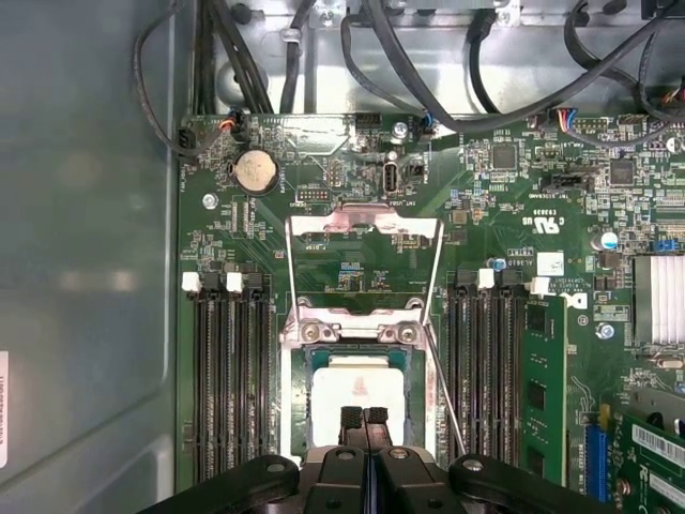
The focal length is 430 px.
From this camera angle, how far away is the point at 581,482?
0.670 ft

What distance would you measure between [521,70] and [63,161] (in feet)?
0.71

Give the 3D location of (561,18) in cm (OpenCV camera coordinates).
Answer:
(11.9, -13.0, 22.5)

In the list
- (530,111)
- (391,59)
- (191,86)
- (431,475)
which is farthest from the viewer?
(191,86)

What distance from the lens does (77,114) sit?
0.14 meters

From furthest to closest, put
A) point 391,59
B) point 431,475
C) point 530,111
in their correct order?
point 530,111 → point 391,59 → point 431,475

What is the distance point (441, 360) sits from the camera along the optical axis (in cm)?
20.6

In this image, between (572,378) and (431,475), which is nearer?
(431,475)

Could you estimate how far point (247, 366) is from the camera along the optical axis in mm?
206

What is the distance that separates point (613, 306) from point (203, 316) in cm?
20.1

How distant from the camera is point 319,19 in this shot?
0.735 ft

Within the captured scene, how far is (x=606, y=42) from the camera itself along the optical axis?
8.83 inches

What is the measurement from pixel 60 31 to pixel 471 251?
18.2 centimetres

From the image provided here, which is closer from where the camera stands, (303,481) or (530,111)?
(303,481)

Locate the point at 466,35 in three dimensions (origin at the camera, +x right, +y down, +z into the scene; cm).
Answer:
(6.7, -11.9, 22.3)

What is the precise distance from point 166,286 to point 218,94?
107 millimetres

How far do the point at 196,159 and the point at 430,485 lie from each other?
0.596 feet

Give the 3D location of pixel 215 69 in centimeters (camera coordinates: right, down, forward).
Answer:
(-6.8, -10.5, 23.0)

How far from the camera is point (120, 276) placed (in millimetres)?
164

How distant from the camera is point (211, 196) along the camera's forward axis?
21.0 centimetres

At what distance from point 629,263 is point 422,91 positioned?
0.14 meters

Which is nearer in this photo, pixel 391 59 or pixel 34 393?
pixel 34 393

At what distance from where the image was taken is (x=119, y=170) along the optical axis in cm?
16.2
